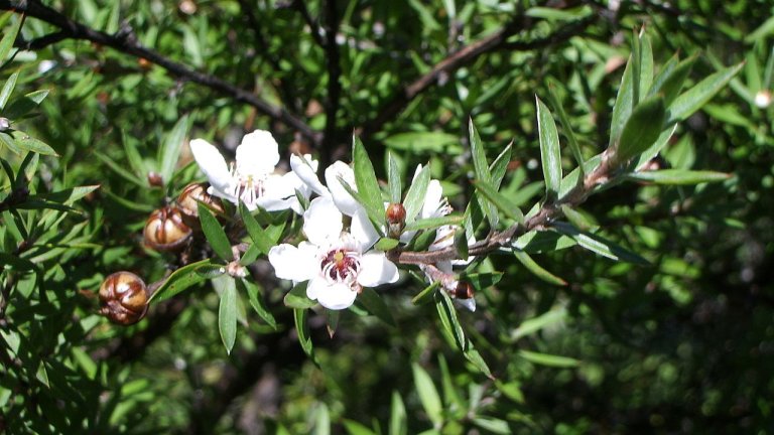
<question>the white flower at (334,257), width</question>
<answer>Approximately 14 millimetres</answer>
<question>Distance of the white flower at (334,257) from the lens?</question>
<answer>Approximately 127 millimetres</answer>
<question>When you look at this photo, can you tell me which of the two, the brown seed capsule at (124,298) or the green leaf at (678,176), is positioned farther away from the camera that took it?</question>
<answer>The brown seed capsule</answer>
